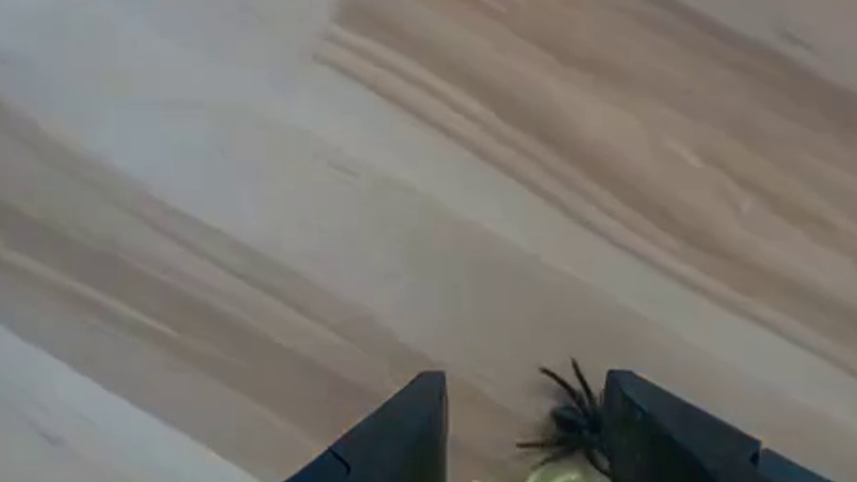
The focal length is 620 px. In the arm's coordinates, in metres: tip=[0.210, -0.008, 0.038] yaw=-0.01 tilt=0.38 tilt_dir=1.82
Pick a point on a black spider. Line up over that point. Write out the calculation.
Black spider: at (574, 421)
Spot straight below the gripper: (538, 363)
Error right in the image ≈ 0.009 m
Error up in the image ≈ -0.015 m
Image right, in the arm's axes = (cos(yaw), sin(yaw)) = (cos(-0.01), sin(-0.01)) = (1.000, -0.010)
Image up, in the arm's axes = (-sin(yaw), cos(yaw)) = (0.010, 1.000)
Move = error right × image right + error up × image up = 0.009 × (1.000, -0.010) + (-0.015) × (0.010, 1.000) = (0.009, -0.015) m
Goal = tip + move = (0.210, -0.008) + (0.009, -0.015) = (0.219, -0.023) m
Length of the move = √(0.009² + (-0.015)²) = 0.017 m
Lined up to begin with (within 0.02 m)? 0.017 < 0.02, so yes
